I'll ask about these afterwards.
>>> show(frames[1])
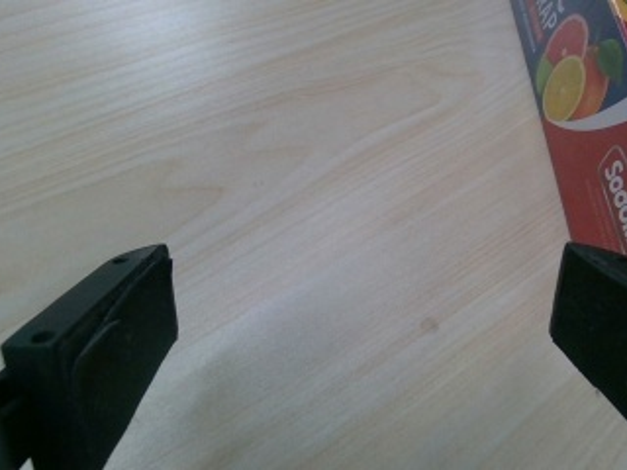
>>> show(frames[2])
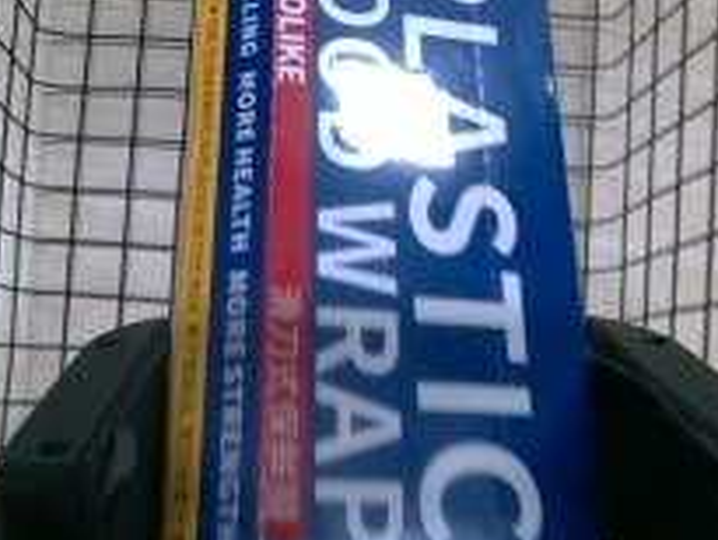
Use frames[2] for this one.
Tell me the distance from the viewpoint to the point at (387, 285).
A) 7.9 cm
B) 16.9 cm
A
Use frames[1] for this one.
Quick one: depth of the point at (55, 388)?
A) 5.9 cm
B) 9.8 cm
A
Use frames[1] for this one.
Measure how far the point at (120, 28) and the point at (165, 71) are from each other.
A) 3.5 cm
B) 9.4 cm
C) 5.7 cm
A
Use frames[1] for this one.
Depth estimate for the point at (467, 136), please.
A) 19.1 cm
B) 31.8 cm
A
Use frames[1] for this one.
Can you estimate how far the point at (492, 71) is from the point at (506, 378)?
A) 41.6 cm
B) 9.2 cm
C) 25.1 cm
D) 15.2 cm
D
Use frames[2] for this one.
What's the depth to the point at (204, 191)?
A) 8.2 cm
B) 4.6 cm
A
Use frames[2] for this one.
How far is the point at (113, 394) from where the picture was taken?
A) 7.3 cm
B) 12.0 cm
A
